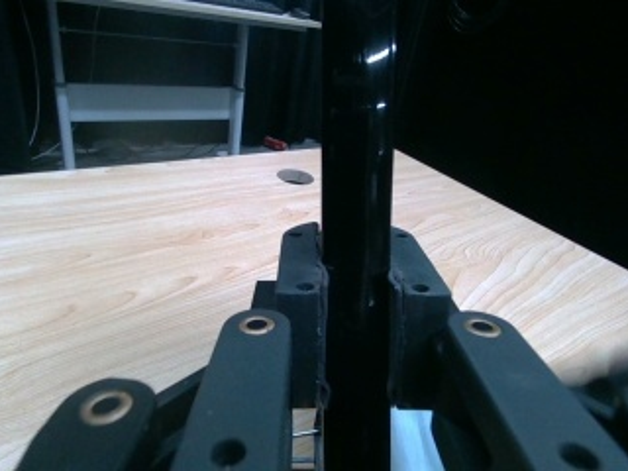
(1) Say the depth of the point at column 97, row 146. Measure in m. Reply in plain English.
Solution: The camera sees the point at column 97, row 146 at a depth of 1.862m.
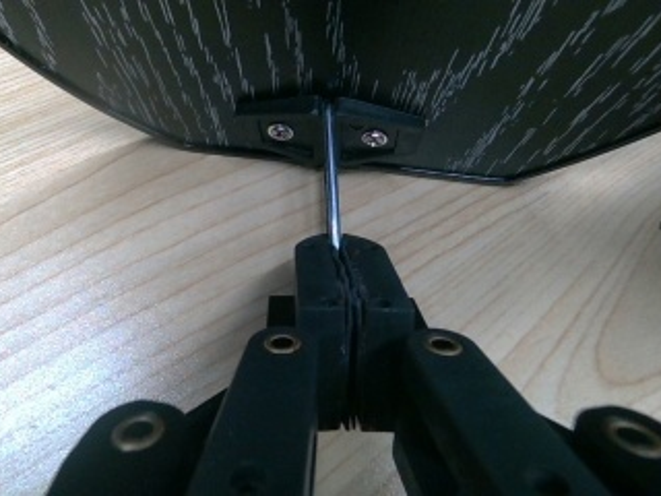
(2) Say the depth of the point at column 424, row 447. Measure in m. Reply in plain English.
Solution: The camera sees the point at column 424, row 447 at a depth of 0.069m.
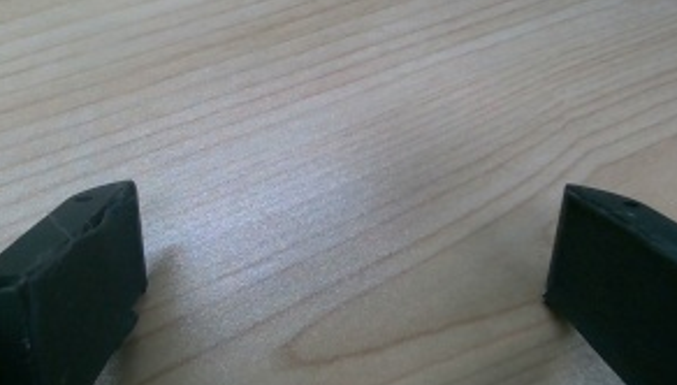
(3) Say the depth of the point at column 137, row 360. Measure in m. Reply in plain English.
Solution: The camera sees the point at column 137, row 360 at a depth of 0.091m.
